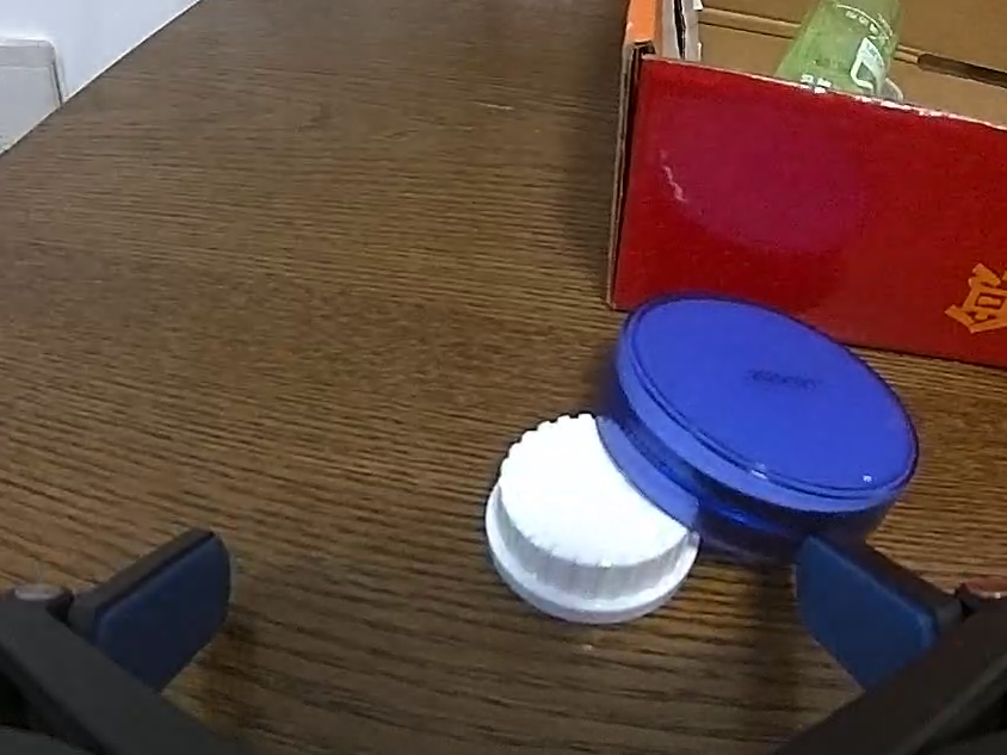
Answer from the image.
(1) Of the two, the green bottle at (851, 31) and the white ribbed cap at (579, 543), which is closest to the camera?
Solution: the white ribbed cap
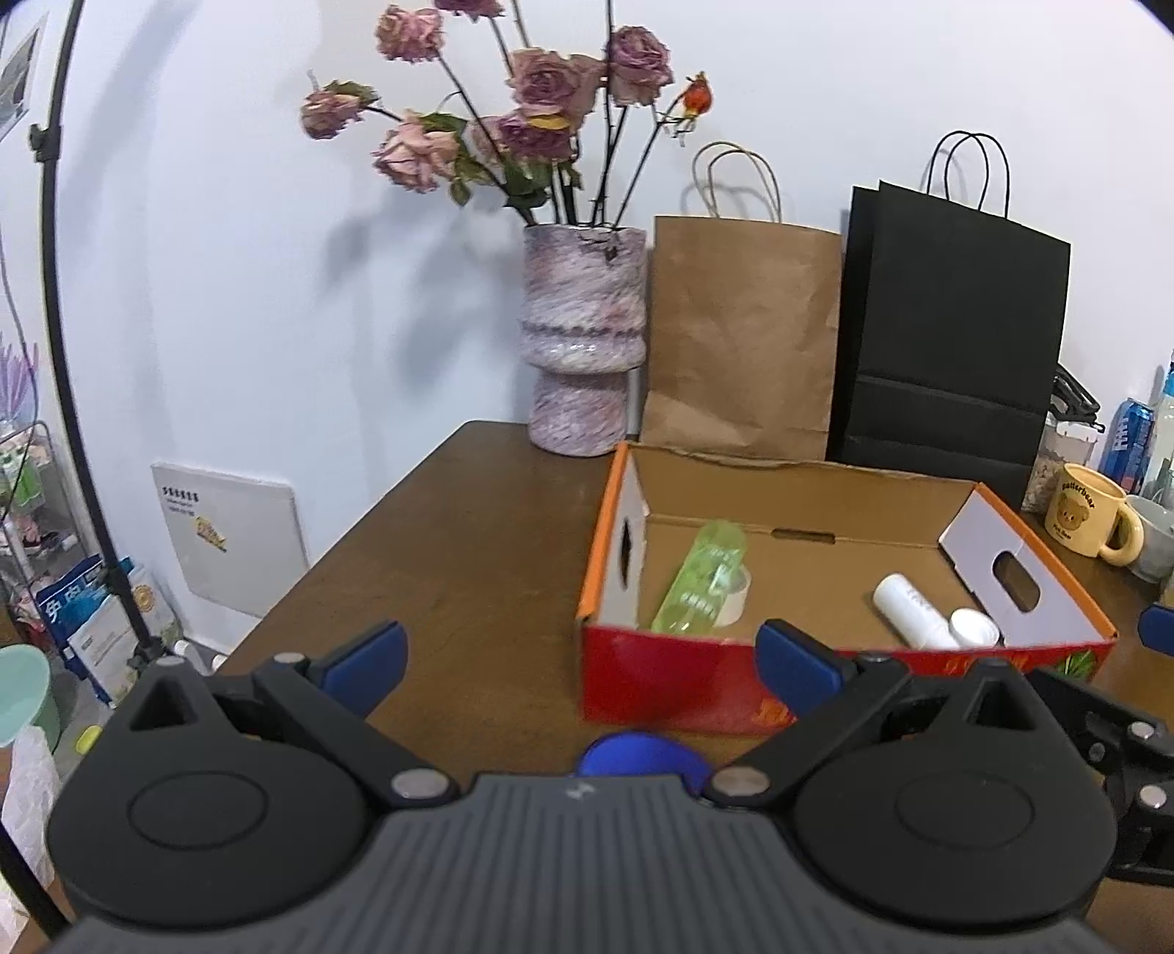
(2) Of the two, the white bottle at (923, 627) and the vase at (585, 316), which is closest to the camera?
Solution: the white bottle
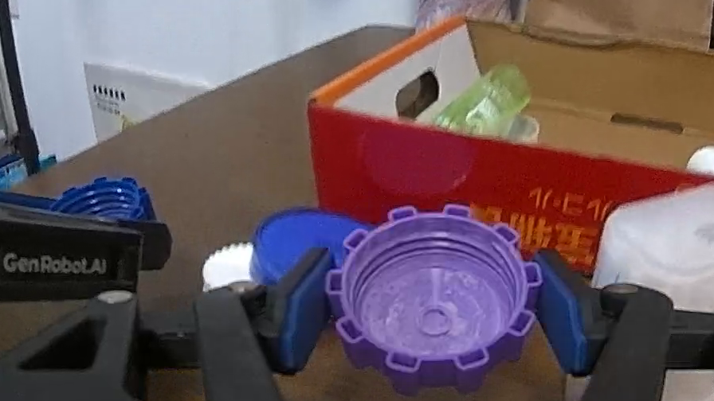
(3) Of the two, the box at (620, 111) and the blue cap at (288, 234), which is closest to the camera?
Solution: the blue cap
